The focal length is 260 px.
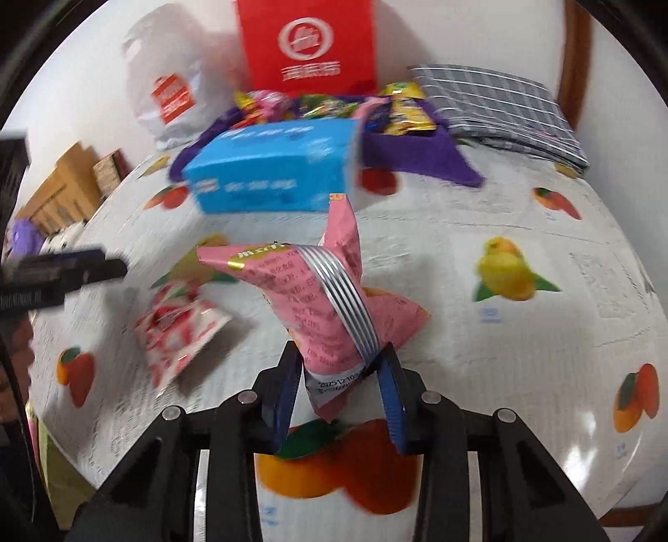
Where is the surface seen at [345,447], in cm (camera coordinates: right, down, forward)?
(0.3, 8.1, 10.9)

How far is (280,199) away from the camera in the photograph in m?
0.208

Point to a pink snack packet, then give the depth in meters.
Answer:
(326, 300), 0.082 meters

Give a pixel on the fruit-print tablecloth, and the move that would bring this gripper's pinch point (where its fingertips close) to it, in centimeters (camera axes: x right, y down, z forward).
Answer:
[480, 234], offset (11.6, -7.8, 5.9)

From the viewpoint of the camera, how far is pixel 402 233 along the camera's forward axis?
0.633 ft

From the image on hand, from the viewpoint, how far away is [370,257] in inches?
7.08

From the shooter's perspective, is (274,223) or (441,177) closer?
(274,223)

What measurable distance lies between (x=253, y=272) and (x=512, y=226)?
0.730ft

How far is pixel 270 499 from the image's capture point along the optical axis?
93 mm

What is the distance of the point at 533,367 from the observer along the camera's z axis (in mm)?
120

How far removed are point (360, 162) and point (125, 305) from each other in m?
0.267

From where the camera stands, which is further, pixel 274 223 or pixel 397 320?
pixel 274 223

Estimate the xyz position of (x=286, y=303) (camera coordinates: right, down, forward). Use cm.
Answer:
(-1.7, 0.6, 8.2)

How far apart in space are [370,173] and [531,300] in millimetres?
192

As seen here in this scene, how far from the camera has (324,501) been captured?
0.303ft

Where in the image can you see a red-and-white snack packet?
(178, 334)

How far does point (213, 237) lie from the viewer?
0.207 m

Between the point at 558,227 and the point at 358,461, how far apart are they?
0.911 ft

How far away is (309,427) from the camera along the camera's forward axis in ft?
0.383

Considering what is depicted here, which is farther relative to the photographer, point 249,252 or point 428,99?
point 428,99
